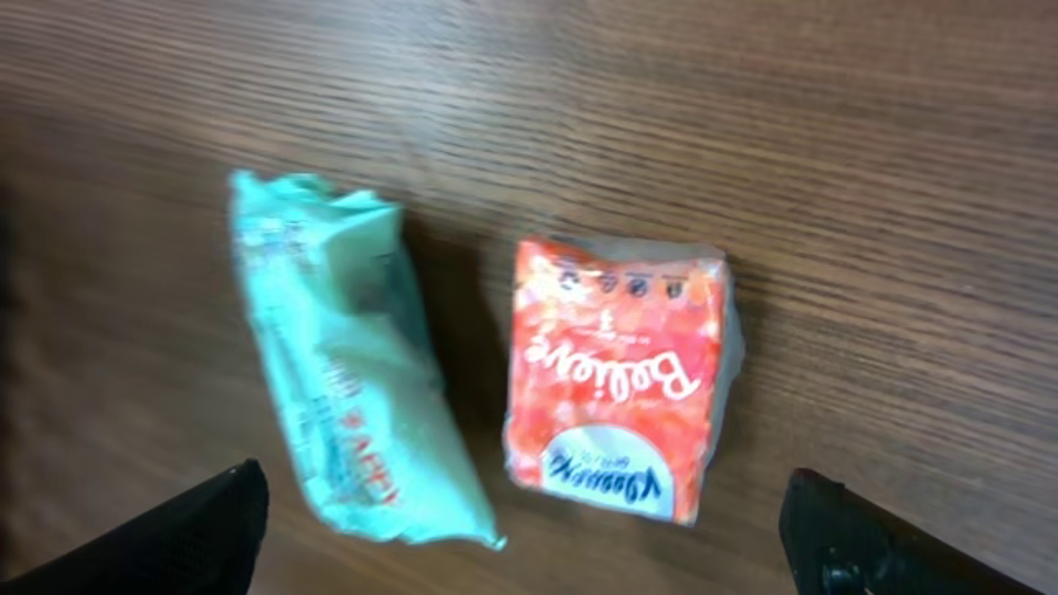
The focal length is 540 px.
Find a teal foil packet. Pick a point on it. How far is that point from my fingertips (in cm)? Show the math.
Where the fingertips would meet: at (523, 492), depth ≈ 9.5 cm
Teal foil packet: at (390, 488), depth ≈ 14.4 cm
Forward = object depth - fingertip depth = 14.4 - 9.5 = 4.9 cm
Right of the fingertips ≈ -3.6 cm
Down from the fingertips ≈ 1.7 cm
Distance = √(forward² + right² + down²) = √(4.9² + (-3.6)² + 1.7²) = 6.3 cm
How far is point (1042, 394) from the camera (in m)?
0.135
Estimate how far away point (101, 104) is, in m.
0.209
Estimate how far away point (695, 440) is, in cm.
13.6
